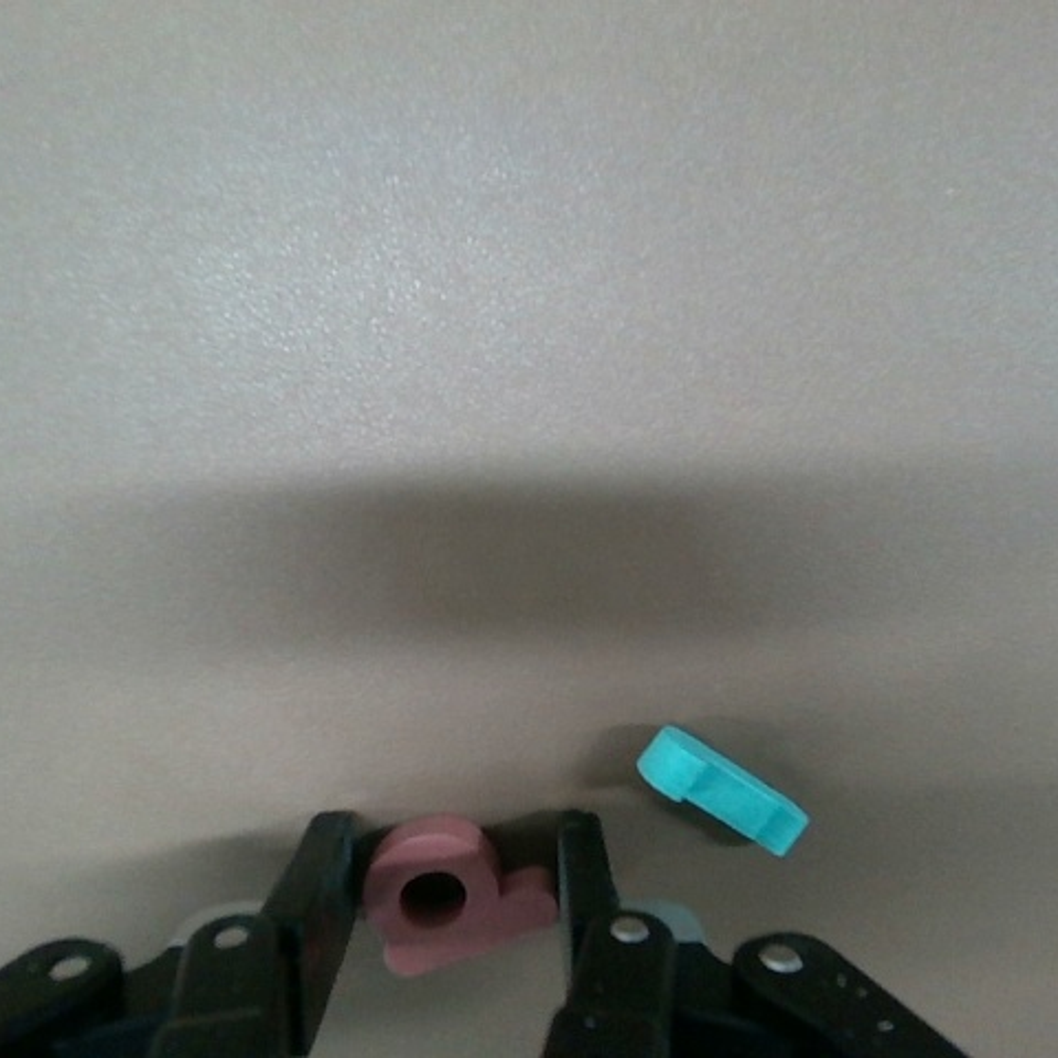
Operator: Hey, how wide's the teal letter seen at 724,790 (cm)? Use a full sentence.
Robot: The real-world width of the teal letter seen at 724,790 is close to 1.0 cm.
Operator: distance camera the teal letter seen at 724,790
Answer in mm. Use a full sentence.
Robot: In camera coordinates, the teal letter seen at 724,790 has a depth of 148 mm.
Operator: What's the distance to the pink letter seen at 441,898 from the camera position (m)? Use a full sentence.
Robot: Measured from the camera, the pink letter seen at 441,898 is 0.156 m away.
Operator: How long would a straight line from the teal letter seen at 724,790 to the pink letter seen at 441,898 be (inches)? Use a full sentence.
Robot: The Euclidean distance from the teal letter seen at 724,790 to the pink letter seen at 441,898 measures 2.2 in.
